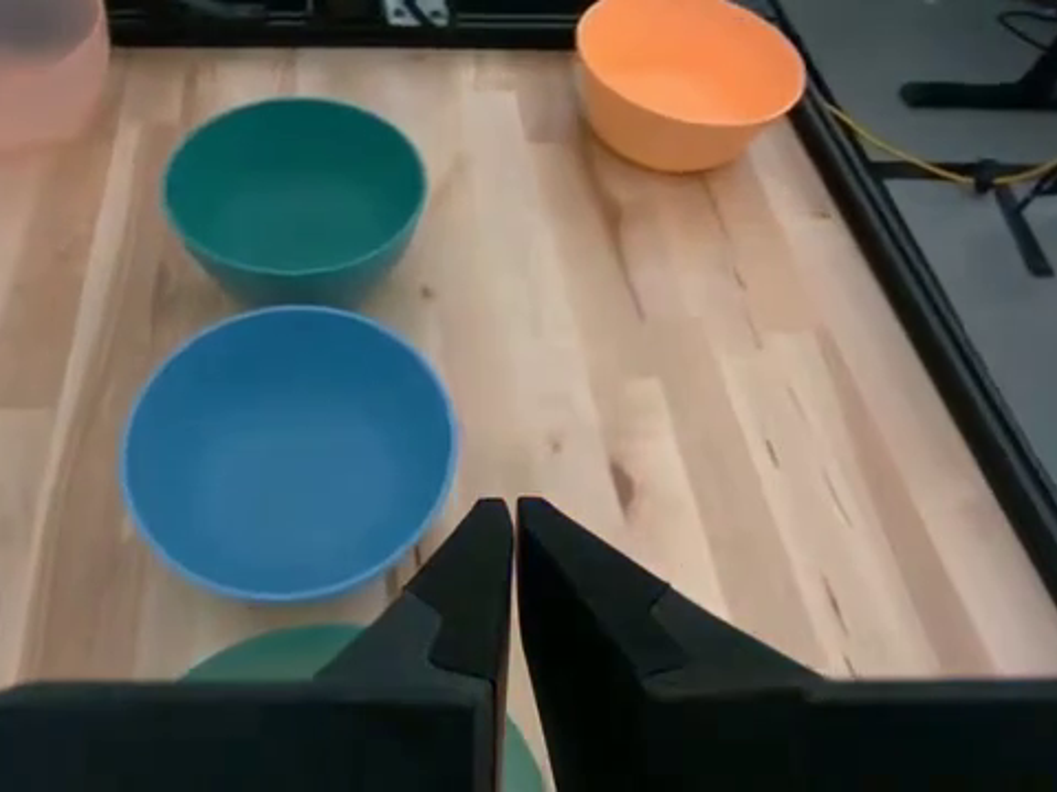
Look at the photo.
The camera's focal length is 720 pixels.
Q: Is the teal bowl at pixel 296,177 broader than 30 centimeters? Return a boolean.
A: False
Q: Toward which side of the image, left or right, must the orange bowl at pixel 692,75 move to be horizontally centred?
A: Left.
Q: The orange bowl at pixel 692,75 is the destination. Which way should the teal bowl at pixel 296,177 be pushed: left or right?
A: Right.
